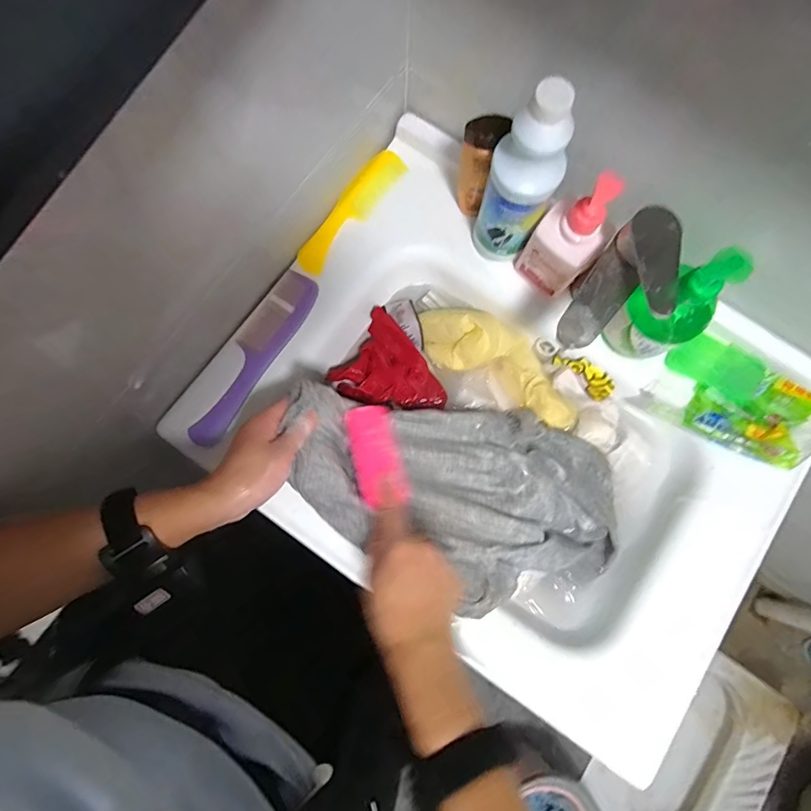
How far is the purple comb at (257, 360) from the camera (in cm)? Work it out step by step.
Edge pixels: (306, 277), (191, 442)
Physical size across the view ≈ 22.2 cm
Size in pixels = sqrt((306 - 191)^2 + (442 - 277)^2) = 201 px
Focal length ≈ 440 px
Depth = focal length * physical size / size in pixels = 440 * 22.2 / 201 = 48.6 cm
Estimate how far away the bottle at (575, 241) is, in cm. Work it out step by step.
Edge pixels: (617, 174), (534, 285)
Physical size across the view ≈ 13.8 cm
Size in pixels = sqrt((617 - 534)^2 + (285 - 174)^2) = 139 px
Depth = focal length * physical size / size in pixels = 440 * 13.8 / 139 = 43.7 cm
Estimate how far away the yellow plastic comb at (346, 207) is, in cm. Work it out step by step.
Edge pixels: (397, 155), (301, 269)
Physical size across the view ≈ 17.5 cm
Size in pixels = sqrt((397 - 301)^2 + (269 - 155)^2) = 149 px
Depth = focal length * physical size / size in pixels = 440 * 17.5 / 149 = 51.7 cm
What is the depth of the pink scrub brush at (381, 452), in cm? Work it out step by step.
Edge pixels: (365, 405), (386, 506)
Physical size across the view ≈ 10.3 cm
Size in pixels = sqrt((386 - 365)^2 + (506 - 405)^2) = 103 px
Depth = focal length * physical size / size in pixels = 440 * 10.3 / 103 = 44.0 cm
